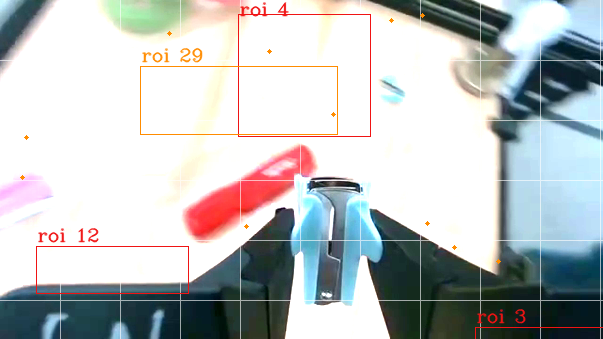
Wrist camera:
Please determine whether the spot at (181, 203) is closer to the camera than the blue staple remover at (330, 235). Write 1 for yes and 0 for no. 0
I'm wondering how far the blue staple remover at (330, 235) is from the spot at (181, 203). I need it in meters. 0.323 m.
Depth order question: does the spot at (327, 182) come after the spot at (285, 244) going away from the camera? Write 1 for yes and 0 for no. 1
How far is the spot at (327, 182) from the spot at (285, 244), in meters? 0.033 m.
